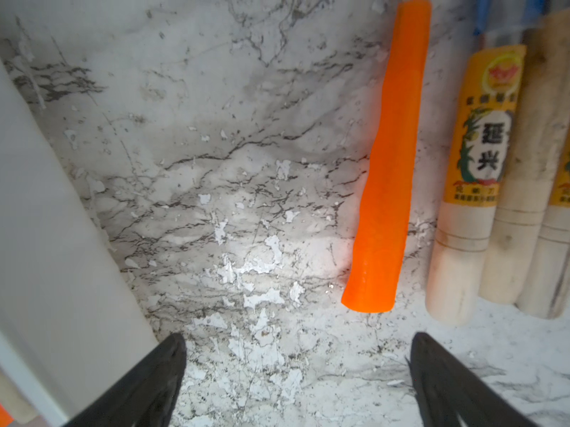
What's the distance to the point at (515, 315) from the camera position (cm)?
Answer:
15.5 cm
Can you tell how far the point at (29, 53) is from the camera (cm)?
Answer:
12.1 cm
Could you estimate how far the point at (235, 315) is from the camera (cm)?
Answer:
16.4 cm
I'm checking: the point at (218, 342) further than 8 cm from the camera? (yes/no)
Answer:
yes
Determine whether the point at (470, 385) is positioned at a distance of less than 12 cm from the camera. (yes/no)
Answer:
yes
